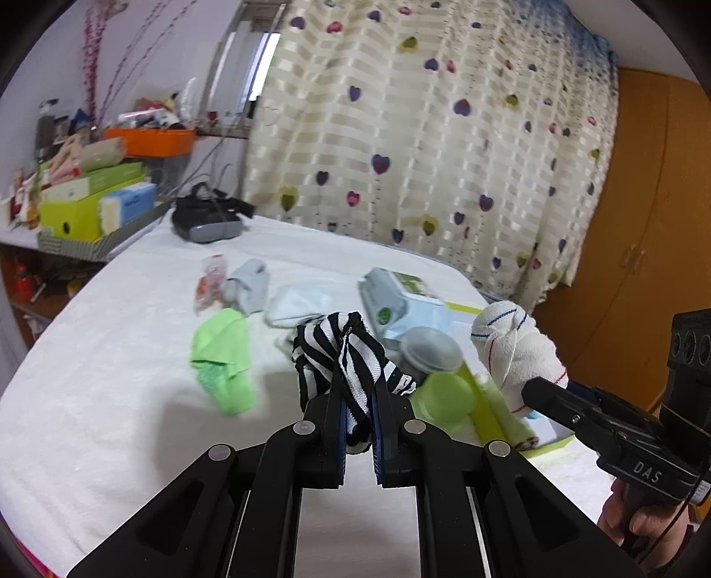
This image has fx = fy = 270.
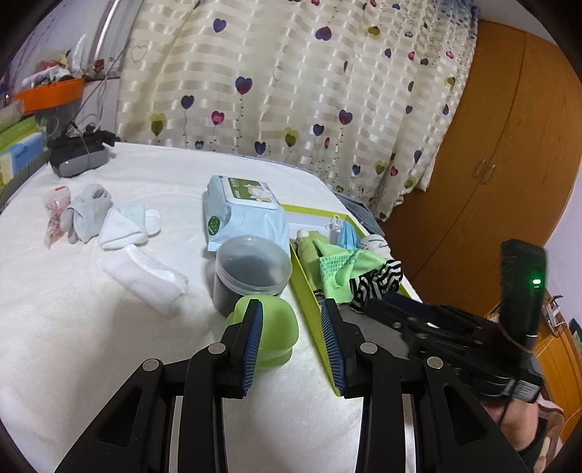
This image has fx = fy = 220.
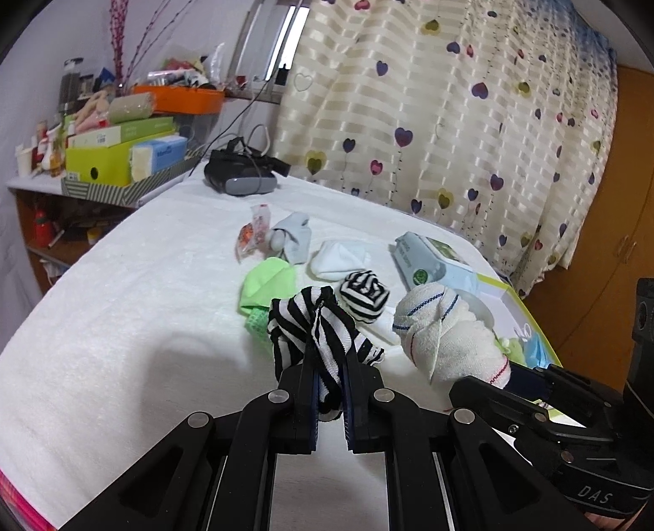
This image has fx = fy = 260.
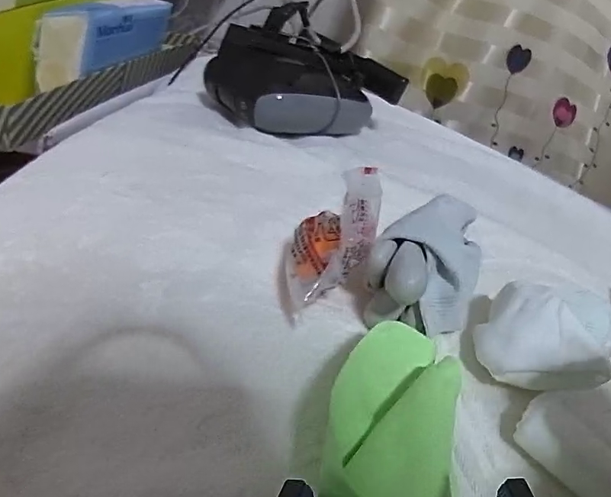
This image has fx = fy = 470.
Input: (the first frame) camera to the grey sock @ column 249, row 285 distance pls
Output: 30.5 cm
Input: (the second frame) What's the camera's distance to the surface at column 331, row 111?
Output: 71.9 cm
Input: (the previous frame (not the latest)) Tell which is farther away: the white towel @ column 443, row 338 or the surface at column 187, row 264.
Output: The surface at column 187, row 264
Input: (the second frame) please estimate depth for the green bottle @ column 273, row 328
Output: 15.0 cm
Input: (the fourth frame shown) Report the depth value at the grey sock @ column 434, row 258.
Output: 19.9 cm
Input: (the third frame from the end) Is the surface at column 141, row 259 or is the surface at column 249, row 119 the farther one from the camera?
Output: The surface at column 249, row 119
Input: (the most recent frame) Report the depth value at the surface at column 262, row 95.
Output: 34.9 cm
